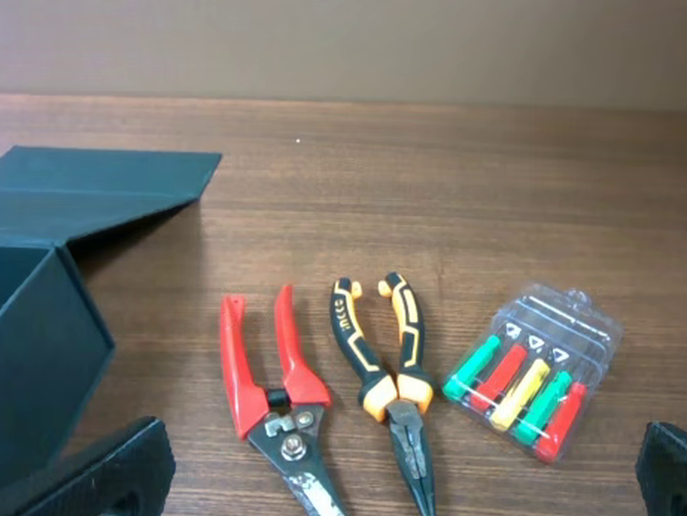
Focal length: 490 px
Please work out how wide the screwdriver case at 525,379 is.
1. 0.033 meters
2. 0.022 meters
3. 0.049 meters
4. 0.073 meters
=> 4
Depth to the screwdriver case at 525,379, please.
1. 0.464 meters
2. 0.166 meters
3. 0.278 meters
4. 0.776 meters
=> 3
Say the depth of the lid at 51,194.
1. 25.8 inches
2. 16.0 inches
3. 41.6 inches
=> 2
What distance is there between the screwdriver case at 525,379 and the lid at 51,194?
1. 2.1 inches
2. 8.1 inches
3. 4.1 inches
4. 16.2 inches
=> 4
